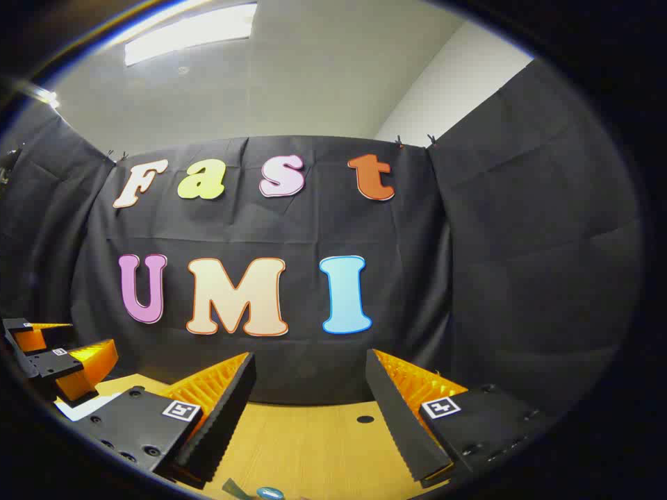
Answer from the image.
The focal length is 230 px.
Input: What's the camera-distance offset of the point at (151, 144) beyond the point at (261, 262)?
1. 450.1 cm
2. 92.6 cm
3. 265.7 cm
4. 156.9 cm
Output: 2
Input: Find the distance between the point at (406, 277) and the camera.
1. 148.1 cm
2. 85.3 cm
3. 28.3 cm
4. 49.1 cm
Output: 2
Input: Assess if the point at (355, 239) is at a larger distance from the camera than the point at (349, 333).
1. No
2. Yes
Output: 2
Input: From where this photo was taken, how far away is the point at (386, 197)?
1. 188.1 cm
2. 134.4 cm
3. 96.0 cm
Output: 3
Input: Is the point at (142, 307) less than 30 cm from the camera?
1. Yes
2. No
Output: 2
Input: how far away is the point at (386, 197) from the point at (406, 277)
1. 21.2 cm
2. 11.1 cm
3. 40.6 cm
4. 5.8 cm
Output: 3
